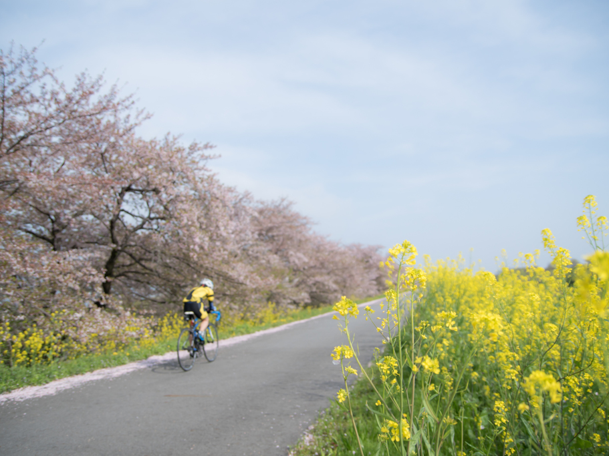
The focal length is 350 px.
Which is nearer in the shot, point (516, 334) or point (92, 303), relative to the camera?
point (516, 334)

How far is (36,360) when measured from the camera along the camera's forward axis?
7.15 metres

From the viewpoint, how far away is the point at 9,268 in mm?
6979

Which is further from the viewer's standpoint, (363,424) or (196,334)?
(196,334)

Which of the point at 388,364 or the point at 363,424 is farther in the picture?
the point at 363,424

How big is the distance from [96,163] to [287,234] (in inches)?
567

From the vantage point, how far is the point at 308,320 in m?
16.3

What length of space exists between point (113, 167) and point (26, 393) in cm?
700

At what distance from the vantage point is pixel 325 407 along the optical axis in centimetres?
494

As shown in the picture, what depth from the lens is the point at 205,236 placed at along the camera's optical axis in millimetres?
11196

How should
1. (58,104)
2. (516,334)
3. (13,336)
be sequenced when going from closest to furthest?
1. (516,334)
2. (13,336)
3. (58,104)

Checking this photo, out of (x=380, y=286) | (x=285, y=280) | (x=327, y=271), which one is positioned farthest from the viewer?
(x=380, y=286)

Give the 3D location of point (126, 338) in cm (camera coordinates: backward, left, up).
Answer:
(-886, 453, -282)

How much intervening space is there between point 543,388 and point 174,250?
11.6 meters

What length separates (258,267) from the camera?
54.5 ft

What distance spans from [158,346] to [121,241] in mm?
4383

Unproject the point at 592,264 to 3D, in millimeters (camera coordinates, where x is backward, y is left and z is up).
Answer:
(-1045, -845, -106)

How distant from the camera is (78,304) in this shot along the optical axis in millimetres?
8357

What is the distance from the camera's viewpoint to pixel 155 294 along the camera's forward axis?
41.7 feet

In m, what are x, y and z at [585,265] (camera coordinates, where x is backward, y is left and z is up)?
(-3.35, -2.64, -0.35)

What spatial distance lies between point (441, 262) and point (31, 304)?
36.3ft

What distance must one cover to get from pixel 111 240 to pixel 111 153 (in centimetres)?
275

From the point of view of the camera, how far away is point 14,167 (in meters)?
8.04
